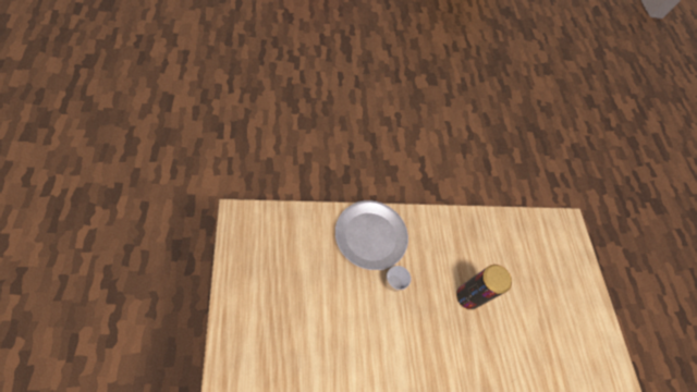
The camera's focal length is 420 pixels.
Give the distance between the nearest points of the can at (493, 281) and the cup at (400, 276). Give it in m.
0.11
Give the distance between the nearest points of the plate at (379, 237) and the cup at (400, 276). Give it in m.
0.01
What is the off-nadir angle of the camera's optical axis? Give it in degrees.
29
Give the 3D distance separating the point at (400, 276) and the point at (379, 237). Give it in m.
0.09
